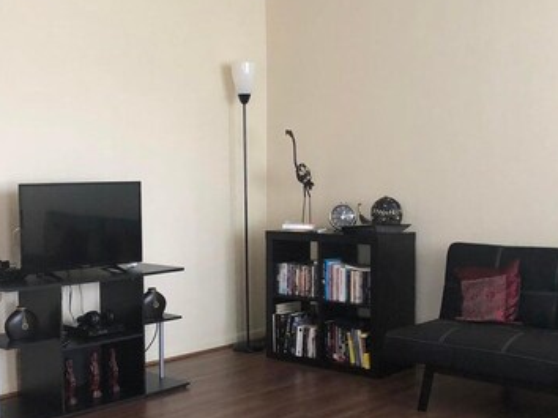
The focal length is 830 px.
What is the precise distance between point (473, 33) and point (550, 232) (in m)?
1.25

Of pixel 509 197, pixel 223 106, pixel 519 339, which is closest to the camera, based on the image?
pixel 519 339

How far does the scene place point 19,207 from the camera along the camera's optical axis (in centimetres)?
418

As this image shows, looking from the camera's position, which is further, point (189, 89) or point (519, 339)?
point (189, 89)

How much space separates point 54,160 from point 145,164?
27.9 inches

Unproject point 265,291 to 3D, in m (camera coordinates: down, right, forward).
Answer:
(0.58, -0.10, 5.84)

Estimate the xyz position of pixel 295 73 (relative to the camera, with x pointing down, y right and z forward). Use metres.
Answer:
(-0.96, 0.11, 5.96)

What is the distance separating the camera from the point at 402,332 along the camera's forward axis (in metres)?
4.45

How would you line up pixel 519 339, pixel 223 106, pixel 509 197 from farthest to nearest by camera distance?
pixel 223 106 → pixel 509 197 → pixel 519 339

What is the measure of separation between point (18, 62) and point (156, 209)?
1333 mm

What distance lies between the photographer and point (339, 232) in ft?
17.2

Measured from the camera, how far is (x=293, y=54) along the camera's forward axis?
5965 millimetres

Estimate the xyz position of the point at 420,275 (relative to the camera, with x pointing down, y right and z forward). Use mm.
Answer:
(427, 896, 5382)

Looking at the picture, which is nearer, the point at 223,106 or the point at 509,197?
the point at 509,197

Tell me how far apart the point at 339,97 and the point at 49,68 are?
1.98m

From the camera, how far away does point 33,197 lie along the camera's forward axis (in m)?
4.23

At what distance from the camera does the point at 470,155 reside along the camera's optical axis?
512 centimetres

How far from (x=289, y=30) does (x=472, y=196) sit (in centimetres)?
183

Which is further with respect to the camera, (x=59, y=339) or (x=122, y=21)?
(x=122, y=21)

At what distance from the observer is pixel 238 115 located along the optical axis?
5.97 meters

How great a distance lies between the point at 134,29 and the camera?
523 centimetres

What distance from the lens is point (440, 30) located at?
522 centimetres

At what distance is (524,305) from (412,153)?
127cm
